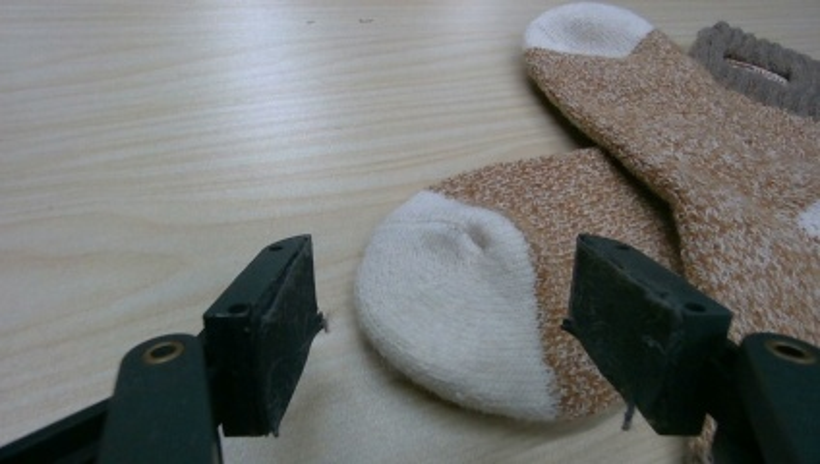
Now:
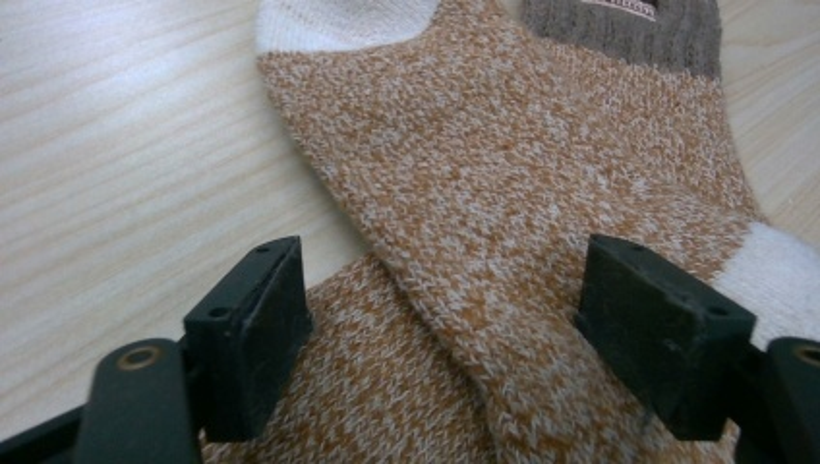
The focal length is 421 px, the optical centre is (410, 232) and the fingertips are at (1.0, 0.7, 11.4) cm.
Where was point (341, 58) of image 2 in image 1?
[579, 56]
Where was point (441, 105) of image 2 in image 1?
[643, 86]
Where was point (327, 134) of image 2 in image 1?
[571, 88]
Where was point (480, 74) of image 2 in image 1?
[669, 76]
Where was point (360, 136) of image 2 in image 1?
[591, 92]
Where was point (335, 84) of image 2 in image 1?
[576, 67]
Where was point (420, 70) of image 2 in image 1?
[629, 69]
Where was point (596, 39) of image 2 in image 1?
[741, 87]
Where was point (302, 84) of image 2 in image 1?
[556, 64]
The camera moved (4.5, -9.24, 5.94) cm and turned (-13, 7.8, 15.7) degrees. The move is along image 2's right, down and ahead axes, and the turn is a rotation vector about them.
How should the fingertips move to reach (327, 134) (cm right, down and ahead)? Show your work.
Match in image 1: (571, 88)
Lens distortion: small
Corrected for the turn = (571, 88) rotated by (13, -7.8, -15.7) degrees = (462, -56)
Shift in y = -56 - 134 = -190 px
Pixels from centre = -56 - 232 = -288 px
Depth = (focal length · move down - pixels from centre · move ahead) / shift = (421 · (-9.24) - (-288) · 5.94) / (-190) = (-3890.04 - (-1710.72)) / (-190) = -2179.32 / (-190) = 11.5 cm
Right of the camera = (x - centre x) · depth / focal length = (327 - 410) · 11.5 / 421 = -2.3 cm
Down from the camera = (y - centre y) · depth / focal length = (134 - 232) · 11.5 / 421 = -2.7 cm
Offset = (right, down, depth) - fingertips = (-2.3, -2.7, 11.5) - (1.0, 0.7, 11.4) = (-3.3, -3.4, 0.1) cm
Would the fingertips close on that exact spot? no
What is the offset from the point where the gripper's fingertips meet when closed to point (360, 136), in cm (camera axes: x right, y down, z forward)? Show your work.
Match in image 1: (591, 92)
Lens distortion: small
Corrected for the turn = (591, 92) rotated by (13, -7.8, -15.7) degrees = (484, -56)
Shift in y = -56 - 136 = -192 px
Pixels from centre = -56 - 232 = -288 px
Depth = (focal length · move down - pixels from centre · move ahead) / shift = (421 · (-9.24) - (-288) · 5.94) / (-192) = (-3890.04 - (-1710.72)) / (-192) = -2179.32 / (-192) = 11.4 cm
Right of the camera = (x - centre x) · depth / focal length = (360 - 410) · 11.4 / 421 = -1.4 cm
Down from the camera = (y - centre y) · depth / focal length = (136 - 232) · 11.4 / 421 = -2.6 cm
Offset = (right, down, depth) - fingertips = (-1.4, -2.6, 11.4) - (1.0, 0.7, 11.4) = (-2.4, -3.3, 0.0) cm
Would the fingertips close on that exact spot? no
